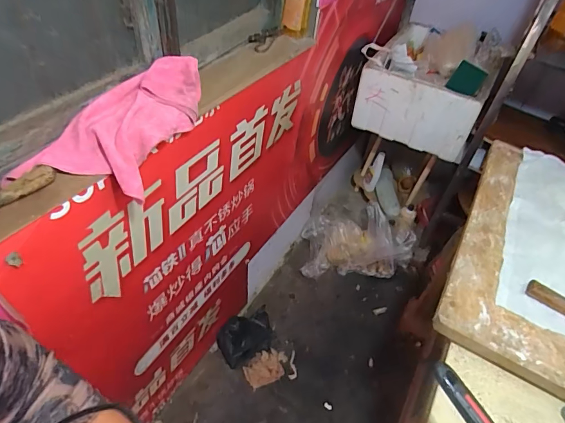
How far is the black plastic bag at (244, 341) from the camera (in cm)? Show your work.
Edge pixels: (218, 349), (269, 322)
Physical size ~ 21.5 cm
Size in the image = sqrt((269 - 218)**2 + (349 - 322)**2) = 58 px
Focal length ~ 390 px
Distance from the camera = focal length * physical size / size in the image = 390 * 21.5 / 58 = 144.6 cm
